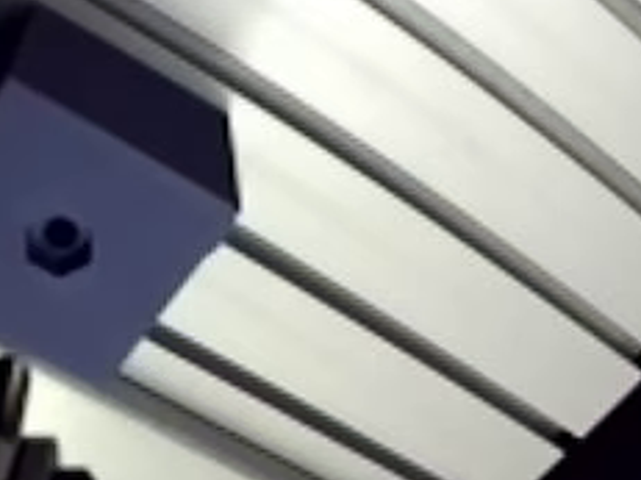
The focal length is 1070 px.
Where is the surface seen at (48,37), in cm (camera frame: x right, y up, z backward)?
(-7.9, 6.2, -30.7)

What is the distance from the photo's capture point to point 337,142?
0.374m

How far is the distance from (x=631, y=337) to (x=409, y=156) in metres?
0.135

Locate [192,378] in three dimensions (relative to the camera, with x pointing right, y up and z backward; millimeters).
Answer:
(-49, -54, -407)

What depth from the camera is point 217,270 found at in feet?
1.262

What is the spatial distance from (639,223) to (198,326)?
173 mm

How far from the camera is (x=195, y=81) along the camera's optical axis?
0.347 meters

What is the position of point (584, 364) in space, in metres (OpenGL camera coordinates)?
(0.109, -0.049, -0.426)

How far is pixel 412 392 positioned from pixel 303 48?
0.492 ft

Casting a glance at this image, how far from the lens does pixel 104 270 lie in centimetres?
29.8

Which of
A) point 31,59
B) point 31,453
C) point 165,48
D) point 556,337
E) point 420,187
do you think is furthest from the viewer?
point 556,337

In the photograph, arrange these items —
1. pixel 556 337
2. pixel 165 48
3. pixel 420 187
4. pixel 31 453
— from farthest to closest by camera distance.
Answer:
pixel 556 337, pixel 420 187, pixel 165 48, pixel 31 453

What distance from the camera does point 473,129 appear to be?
0.369 m

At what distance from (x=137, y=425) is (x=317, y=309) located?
0.273ft

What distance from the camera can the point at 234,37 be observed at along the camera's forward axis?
342mm

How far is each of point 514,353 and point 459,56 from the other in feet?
0.403

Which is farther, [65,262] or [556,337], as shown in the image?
[556,337]

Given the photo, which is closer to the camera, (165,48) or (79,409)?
(165,48)

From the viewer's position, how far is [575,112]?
0.369m

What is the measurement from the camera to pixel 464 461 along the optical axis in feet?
1.455

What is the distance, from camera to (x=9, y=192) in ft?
0.928

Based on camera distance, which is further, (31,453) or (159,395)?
(159,395)

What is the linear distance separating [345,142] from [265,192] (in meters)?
0.034
